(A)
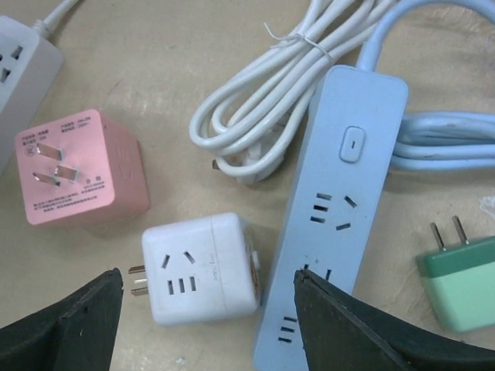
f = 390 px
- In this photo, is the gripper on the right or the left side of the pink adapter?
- right
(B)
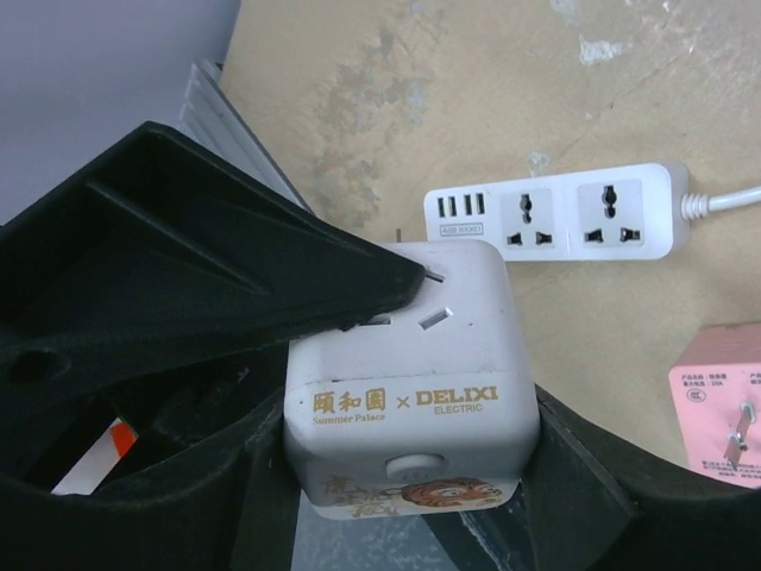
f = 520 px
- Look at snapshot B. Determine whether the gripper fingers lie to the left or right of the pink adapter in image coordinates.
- left
